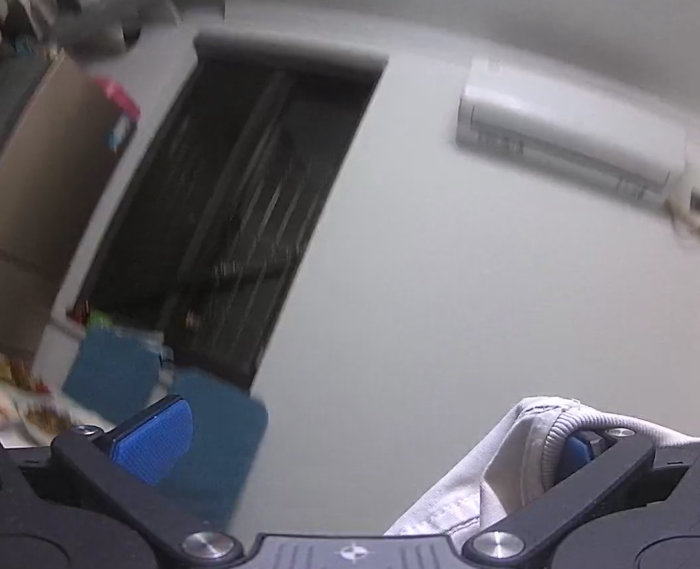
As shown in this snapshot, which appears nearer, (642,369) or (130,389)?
(642,369)

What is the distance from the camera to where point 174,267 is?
6.042 feet

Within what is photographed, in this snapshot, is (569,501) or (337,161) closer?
(569,501)

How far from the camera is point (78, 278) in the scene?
1875 millimetres

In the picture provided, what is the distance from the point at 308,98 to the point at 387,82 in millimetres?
352

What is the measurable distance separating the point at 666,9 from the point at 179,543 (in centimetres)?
178.8

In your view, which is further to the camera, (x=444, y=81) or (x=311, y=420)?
(x=444, y=81)

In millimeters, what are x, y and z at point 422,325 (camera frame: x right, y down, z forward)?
(223, 128, 1525)

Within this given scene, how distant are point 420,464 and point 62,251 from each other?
161.2 cm

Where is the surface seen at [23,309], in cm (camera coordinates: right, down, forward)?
(-130.7, 10.2, 167.5)

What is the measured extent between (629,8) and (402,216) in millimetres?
1076

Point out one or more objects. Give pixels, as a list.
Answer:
- white garment (491,478)

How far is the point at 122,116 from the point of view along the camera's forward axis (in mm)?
1904

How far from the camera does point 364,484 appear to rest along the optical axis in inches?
55.70

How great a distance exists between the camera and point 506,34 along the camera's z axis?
1619 millimetres

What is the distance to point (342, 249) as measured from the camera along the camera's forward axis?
1.639m

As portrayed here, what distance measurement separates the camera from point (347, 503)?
4.609ft

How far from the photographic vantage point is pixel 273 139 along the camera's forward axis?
6.340 ft
